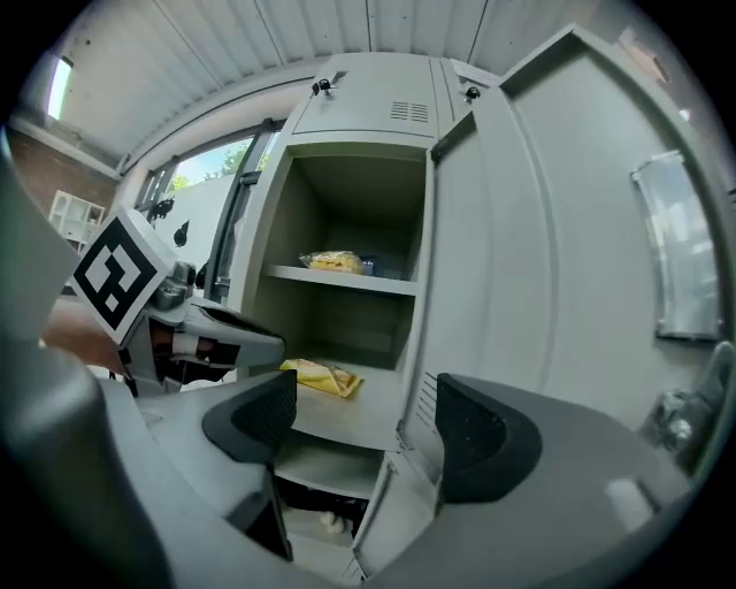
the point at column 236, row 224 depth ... 1.026 m.
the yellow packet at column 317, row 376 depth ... 0.276 m.
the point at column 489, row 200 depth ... 0.124 m.
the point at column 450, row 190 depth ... 0.185 m.
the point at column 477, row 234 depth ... 0.139 m.
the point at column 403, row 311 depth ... 0.462 m.
